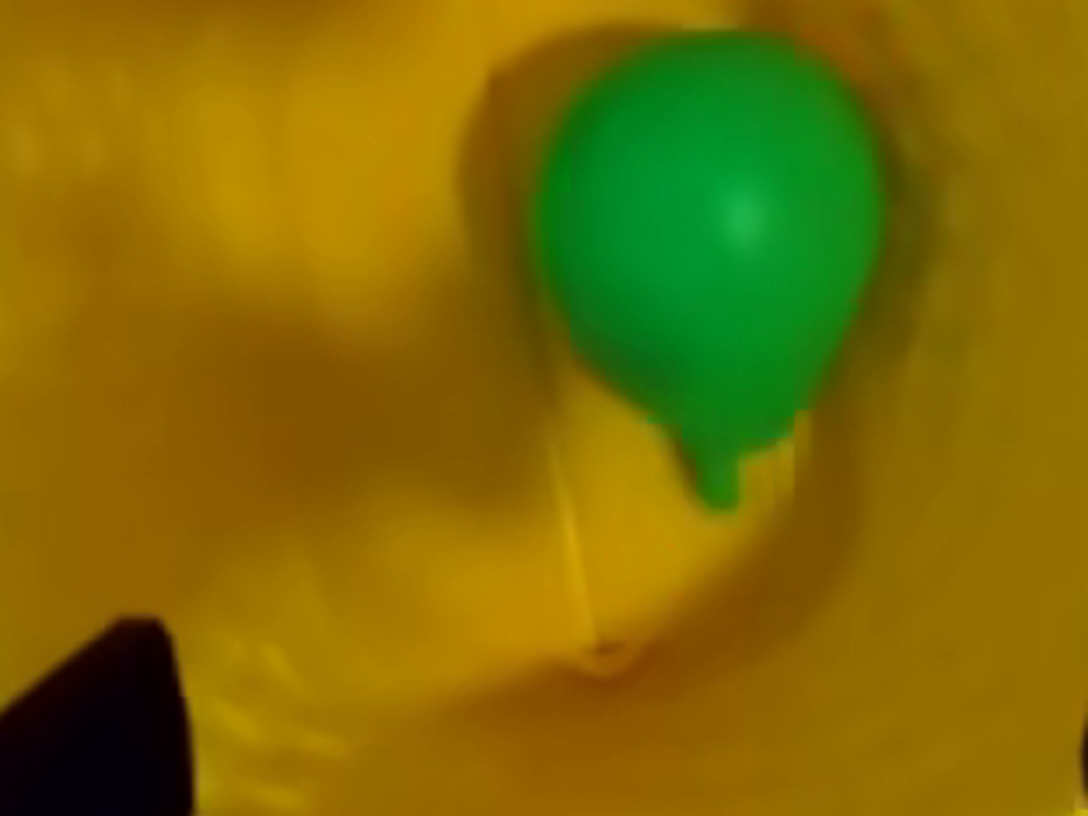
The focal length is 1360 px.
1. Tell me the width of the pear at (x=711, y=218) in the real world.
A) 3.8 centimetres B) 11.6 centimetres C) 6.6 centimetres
C) 6.6 centimetres
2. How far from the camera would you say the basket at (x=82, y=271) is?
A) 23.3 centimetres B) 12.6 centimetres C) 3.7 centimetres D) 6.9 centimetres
A) 23.3 centimetres
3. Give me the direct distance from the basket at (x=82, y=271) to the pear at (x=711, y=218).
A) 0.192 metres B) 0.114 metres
B) 0.114 metres
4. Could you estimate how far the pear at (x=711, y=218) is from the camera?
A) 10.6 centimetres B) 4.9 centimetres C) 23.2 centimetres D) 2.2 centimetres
C) 23.2 centimetres
